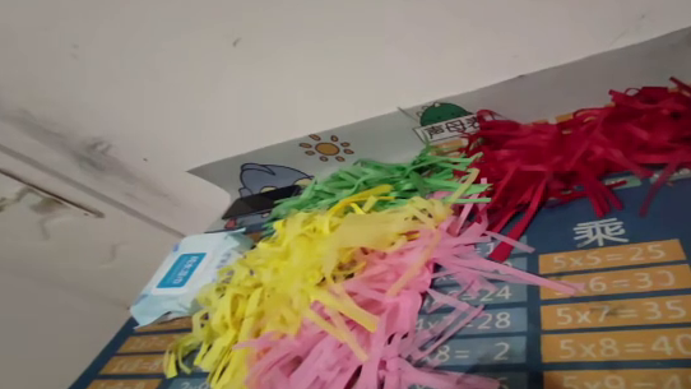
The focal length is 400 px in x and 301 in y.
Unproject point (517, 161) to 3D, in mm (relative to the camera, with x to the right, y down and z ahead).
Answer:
(210, -57, 472)

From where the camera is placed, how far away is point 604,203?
38.4 centimetres

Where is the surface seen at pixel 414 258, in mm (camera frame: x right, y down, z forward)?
(76, 96, 451)

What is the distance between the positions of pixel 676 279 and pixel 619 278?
4.8 centimetres

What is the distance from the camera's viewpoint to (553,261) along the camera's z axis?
14.51 inches

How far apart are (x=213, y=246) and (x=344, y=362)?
38.7cm

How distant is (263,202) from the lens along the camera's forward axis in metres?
0.94

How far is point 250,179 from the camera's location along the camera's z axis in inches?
34.97

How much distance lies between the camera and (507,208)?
46.5 cm

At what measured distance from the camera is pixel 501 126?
0.56 metres

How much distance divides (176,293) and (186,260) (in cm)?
8.0

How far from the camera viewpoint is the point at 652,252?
31.0cm

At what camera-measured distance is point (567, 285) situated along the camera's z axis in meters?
0.34

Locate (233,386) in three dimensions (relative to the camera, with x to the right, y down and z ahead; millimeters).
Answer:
(-115, 274, 467)

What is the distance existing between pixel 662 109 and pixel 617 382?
0.39m

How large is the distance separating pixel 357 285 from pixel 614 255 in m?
0.28

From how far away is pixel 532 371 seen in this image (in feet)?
0.96
